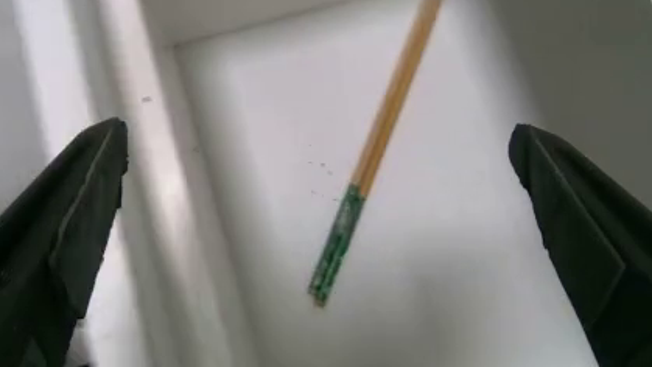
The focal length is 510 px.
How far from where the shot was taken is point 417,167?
35.0 cm

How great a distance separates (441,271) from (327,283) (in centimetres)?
7.5

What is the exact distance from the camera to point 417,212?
34.5 cm

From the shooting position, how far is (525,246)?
1.139ft

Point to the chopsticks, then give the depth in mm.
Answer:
[377, 143], 349 mm

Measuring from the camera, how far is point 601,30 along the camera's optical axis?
372mm

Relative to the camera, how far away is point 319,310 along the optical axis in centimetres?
33.1

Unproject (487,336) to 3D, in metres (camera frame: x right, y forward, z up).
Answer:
(0.102, 0.337, -0.097)

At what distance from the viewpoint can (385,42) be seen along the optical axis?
361mm

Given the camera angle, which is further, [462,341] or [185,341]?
[462,341]

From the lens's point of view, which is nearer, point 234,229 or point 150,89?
point 150,89

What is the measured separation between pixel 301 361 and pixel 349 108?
170 millimetres

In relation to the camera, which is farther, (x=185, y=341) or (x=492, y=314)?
(x=492, y=314)

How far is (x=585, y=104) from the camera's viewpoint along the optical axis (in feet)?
1.19

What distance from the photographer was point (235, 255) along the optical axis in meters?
0.33

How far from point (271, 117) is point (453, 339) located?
188mm

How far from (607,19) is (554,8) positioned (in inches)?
1.49

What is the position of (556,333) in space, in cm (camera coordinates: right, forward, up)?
(14.6, 34.0, -9.5)
